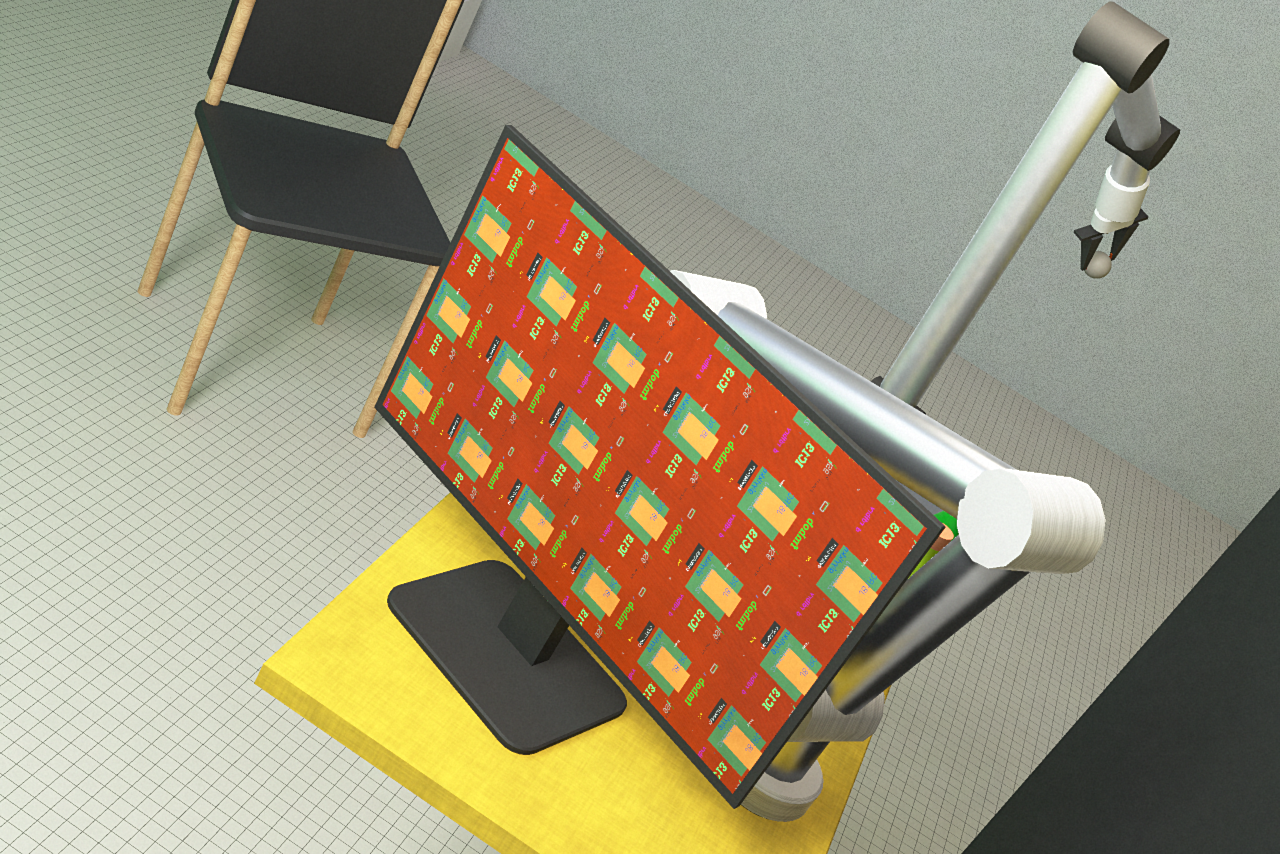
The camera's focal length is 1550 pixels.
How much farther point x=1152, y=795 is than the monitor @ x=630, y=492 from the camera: 1.1 ft.
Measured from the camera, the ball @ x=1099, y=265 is 7.3 ft away.
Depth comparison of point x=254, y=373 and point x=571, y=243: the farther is point x=254, y=373.
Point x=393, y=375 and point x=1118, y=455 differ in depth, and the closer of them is point x=393, y=375.
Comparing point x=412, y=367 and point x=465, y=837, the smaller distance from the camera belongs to point x=412, y=367.
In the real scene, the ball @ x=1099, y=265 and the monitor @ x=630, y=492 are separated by 3.6 ft, point to point.
